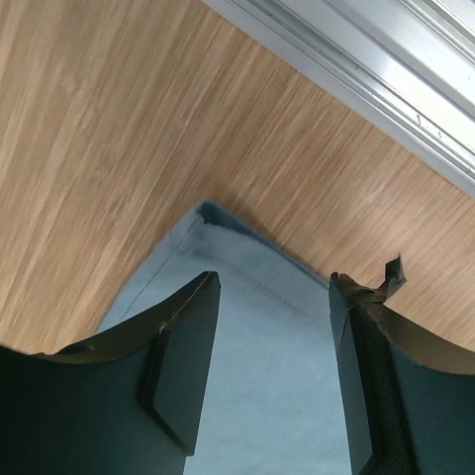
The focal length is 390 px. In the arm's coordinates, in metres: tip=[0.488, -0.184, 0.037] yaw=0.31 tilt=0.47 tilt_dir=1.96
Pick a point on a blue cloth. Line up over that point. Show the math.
Blue cloth: pixel (272, 416)
Where the gripper would land: (274, 264)
Error right in the image ≈ 0.000 m
Error up in the image ≈ -0.092 m
Image right, in the arm's axes = (cos(yaw), sin(yaw)) = (cos(0.31), sin(0.31)) = (0.952, 0.305)
Image up, in the arm's axes = (-sin(yaw), cos(yaw)) = (-0.305, 0.952)
Move = error right × image right + error up × image up = 0.000 × (0.952, 0.305) + (-0.092) × (-0.305, 0.952) = (0.028, -0.088) m
New position = tip + move = (0.488, -0.184) + (0.028, -0.088) = (0.516, -0.272) m
Distance to move = √(0.028² + (-0.088)²) = 0.092 m
Lined up before moving (within 0.02 m)? 0.092 ≥ 0.02, so no
